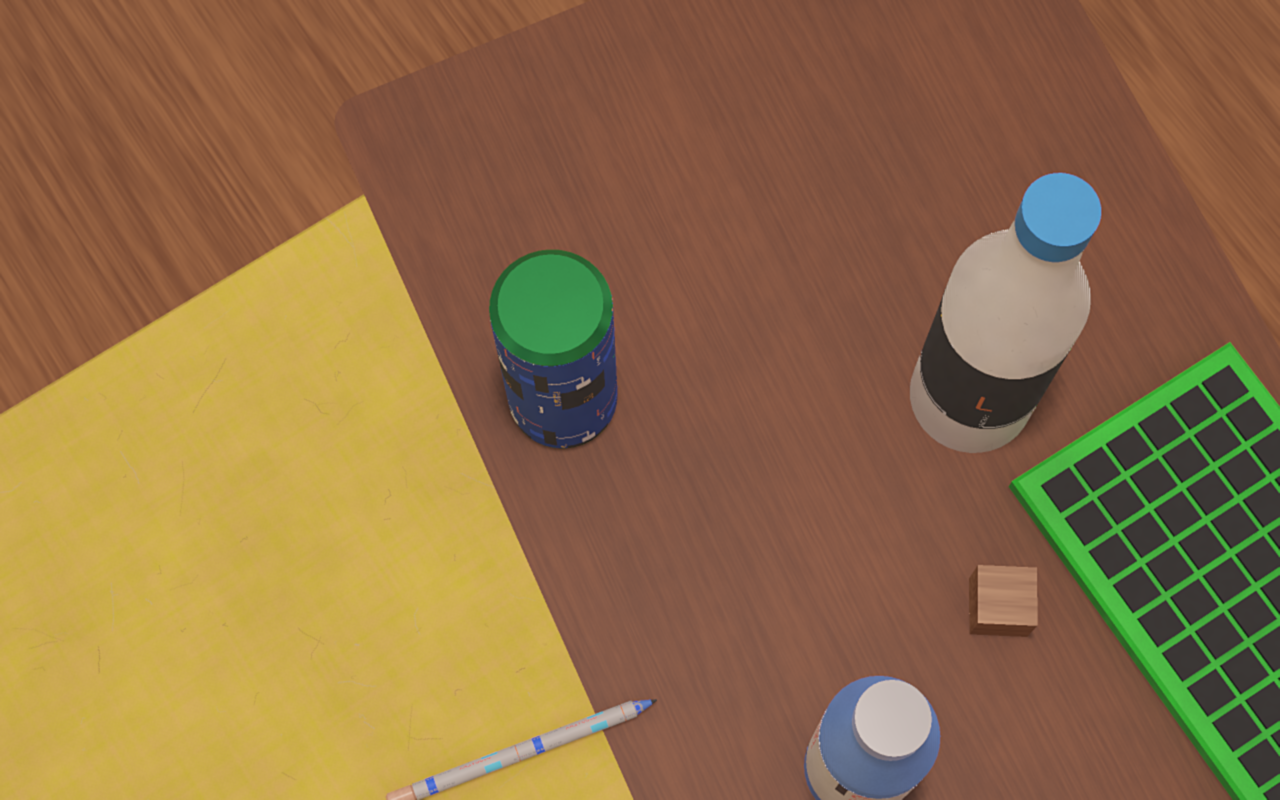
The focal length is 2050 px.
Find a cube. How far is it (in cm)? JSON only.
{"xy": [1003, 601], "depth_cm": 94.2}
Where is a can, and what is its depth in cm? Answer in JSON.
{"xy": [556, 346], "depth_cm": 86.8}
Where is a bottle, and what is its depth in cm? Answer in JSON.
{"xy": [1007, 320], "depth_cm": 84.2}
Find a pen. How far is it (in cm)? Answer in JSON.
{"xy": [520, 751], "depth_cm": 94.2}
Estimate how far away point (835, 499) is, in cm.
98.5
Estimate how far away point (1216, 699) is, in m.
0.938
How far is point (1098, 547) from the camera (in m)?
0.960
